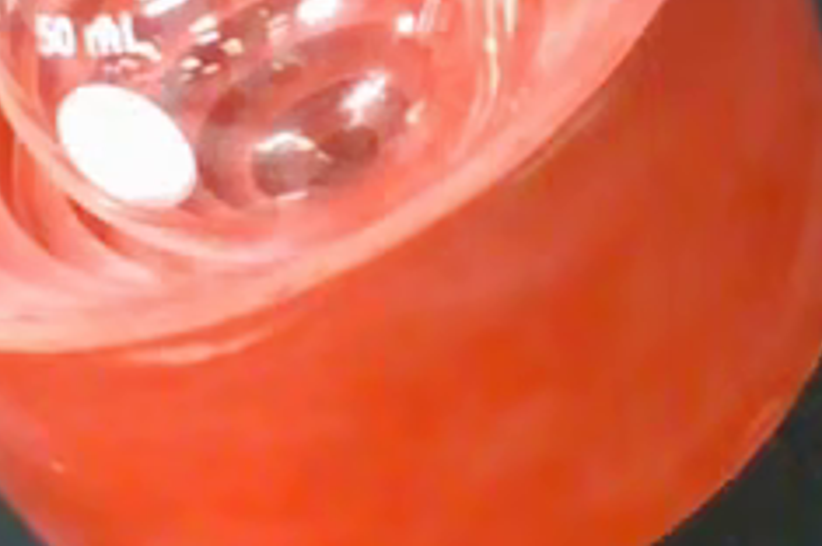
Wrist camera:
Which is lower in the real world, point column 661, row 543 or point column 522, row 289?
point column 661, row 543

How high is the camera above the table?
approx. 6 inches

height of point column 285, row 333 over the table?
approx. 2 inches

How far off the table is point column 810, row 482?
approx. 0 inches

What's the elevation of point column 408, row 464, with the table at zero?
approx. 1 inch

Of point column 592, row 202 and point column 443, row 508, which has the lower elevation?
point column 443, row 508

